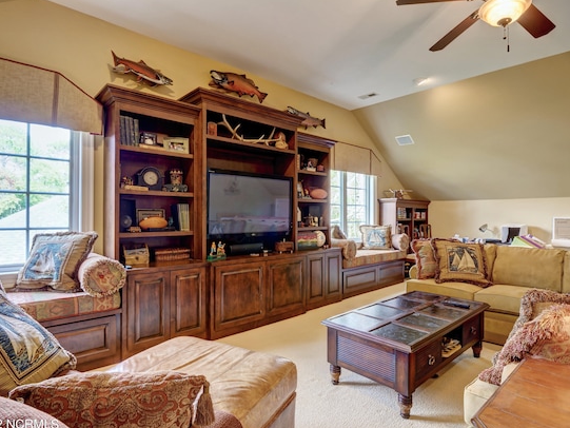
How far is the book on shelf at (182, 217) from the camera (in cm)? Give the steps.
Opposite edges: (180, 203), (182, 231)
Physical span across the line of sight: about 28.2 cm
Span in the image = sqrt((182 - 180)^2 + (231 - 203)^2) = 28 px
Focal length: about 320 px
Distance from the camera = focal length * physical span / span in the image = 320 * 28.2 / 28 = 322.3 cm
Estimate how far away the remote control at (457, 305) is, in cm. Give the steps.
Opposite edges: (442, 302), (470, 307)
Physical span across the line of sight: about 22.8 cm
Span in the image = sqrt((470 - 442)^2 + (307 - 302)^2) = 28 px
Distance from the camera = focal length * physical span / span in the image = 320 * 22.8 / 28 = 260.6 cm
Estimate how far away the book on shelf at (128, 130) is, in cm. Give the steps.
Opposite edges: (129, 116), (129, 145)
Physical span across the line of sight: about 25.9 cm
Span in the image = 145 - 116 = 29 px
Distance from the camera = focal length * physical span / span in the image = 320 * 25.9 / 29 = 285.8 cm
